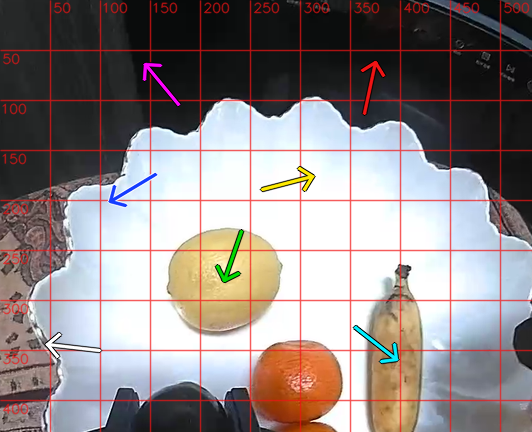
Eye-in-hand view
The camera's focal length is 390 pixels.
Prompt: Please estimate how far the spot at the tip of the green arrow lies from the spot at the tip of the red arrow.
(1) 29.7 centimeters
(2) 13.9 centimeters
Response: (1)

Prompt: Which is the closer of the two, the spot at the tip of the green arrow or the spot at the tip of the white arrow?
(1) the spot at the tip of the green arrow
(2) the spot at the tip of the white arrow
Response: (2)

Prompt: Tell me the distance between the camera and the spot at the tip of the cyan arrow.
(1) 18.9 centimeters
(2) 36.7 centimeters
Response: (1)

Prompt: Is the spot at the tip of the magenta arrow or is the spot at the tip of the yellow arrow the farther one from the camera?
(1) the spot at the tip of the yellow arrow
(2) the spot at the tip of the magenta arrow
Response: (2)

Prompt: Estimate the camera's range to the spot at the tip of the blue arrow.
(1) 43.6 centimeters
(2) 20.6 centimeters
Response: (2)

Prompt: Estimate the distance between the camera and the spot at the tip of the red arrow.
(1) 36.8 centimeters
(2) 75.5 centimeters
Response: (1)

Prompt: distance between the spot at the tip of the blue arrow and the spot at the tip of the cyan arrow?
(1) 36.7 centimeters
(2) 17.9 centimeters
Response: (2)

